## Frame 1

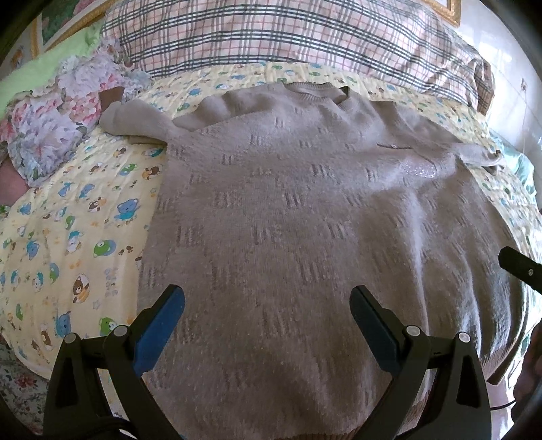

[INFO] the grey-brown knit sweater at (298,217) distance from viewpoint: 18.7cm.
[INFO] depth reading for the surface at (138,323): 6.9cm.
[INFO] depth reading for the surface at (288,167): 22.4cm.
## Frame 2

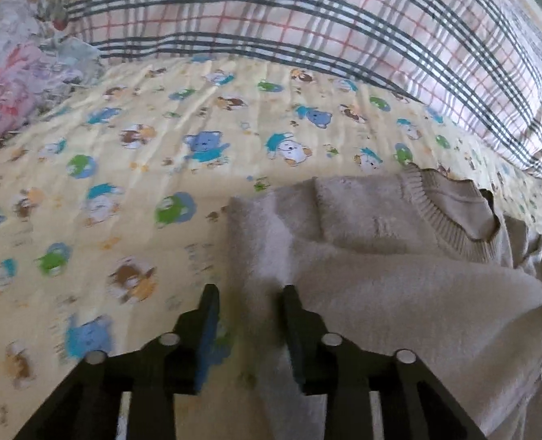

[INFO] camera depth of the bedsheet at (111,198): 15.0cm.
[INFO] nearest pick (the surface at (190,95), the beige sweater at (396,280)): The beige sweater at (396,280).
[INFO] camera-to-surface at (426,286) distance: 13.3cm.
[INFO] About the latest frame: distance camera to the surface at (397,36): 23.1cm.
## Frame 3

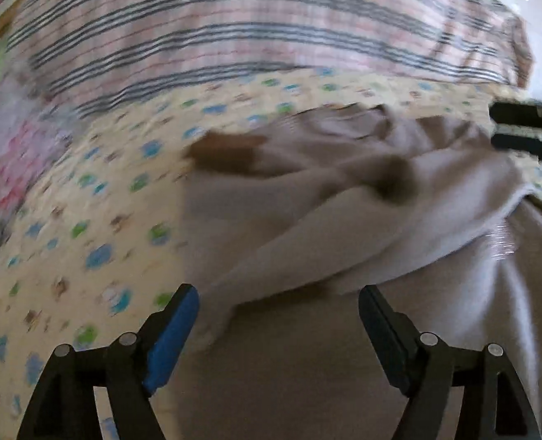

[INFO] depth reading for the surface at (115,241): 22.8cm.
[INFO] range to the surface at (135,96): 39.6cm.
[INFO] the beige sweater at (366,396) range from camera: 12.3cm.
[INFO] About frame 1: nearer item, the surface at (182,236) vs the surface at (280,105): The surface at (182,236).
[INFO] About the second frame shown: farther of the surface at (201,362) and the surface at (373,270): The surface at (373,270).
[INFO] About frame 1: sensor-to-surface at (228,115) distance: 30.4cm.
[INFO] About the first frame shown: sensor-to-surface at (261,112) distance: 27.4cm.
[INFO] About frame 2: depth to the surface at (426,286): 13.4cm.
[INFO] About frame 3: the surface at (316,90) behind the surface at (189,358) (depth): 21.0cm.
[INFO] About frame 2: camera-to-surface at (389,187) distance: 18.7cm.
